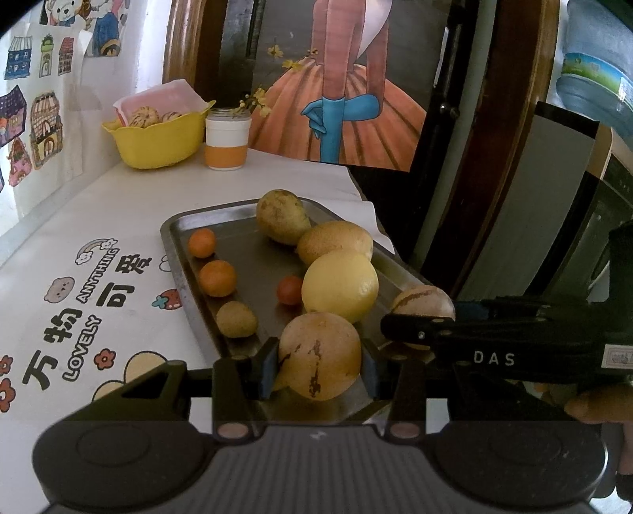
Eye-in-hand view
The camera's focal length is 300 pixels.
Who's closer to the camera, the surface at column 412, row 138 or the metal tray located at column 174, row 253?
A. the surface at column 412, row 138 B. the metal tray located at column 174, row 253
B
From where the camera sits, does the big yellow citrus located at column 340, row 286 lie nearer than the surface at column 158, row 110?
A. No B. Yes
B
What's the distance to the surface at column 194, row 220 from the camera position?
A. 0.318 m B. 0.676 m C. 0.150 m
A
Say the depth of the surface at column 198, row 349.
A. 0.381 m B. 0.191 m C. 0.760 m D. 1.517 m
B
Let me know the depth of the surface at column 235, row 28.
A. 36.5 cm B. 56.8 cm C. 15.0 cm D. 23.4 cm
B
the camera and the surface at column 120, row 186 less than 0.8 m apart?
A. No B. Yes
B
